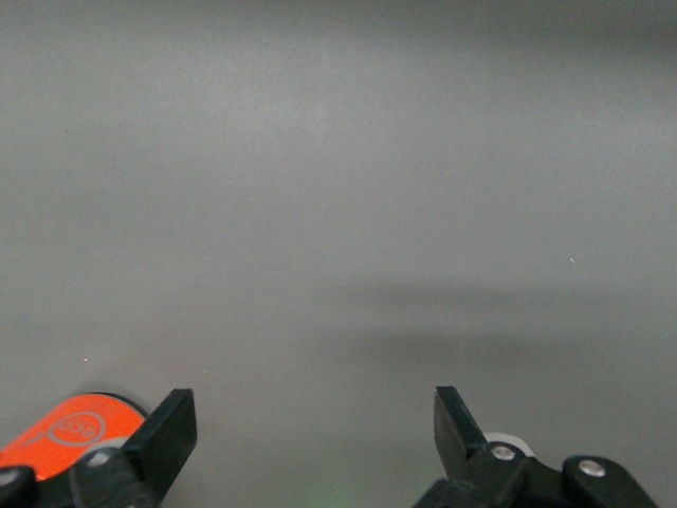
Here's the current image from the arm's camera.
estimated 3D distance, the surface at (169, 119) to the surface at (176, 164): 60 mm
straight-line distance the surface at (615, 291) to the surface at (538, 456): 271 mm
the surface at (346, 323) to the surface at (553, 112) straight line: 391 mm
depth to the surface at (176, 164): 556 mm
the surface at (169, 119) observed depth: 544 mm
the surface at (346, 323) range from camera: 589 mm
